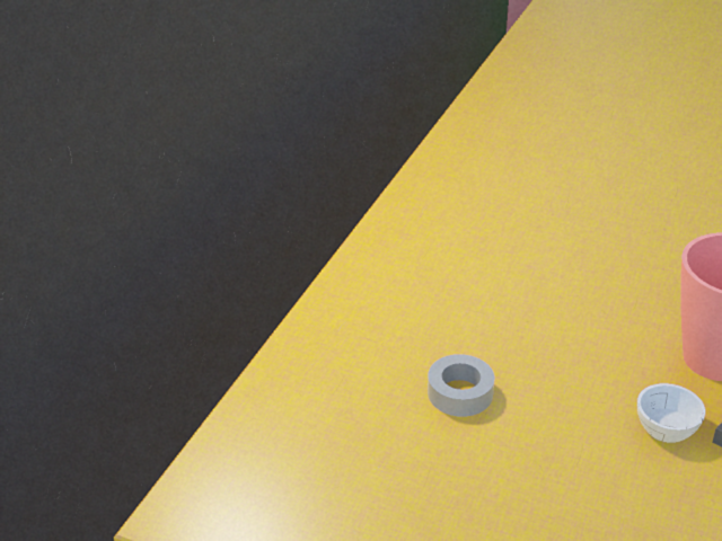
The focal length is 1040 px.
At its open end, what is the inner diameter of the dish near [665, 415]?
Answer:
4.7 centimetres
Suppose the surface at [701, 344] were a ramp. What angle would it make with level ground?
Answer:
79°
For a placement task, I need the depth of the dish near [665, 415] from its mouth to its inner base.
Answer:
1.9 centimetres
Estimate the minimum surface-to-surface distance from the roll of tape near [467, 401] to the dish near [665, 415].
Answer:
11.3 centimetres
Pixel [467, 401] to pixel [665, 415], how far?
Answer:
15.9 centimetres
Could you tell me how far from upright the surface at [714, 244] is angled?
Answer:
6°
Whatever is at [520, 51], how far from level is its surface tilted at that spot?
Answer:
0°
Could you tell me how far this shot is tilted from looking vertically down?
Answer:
53°
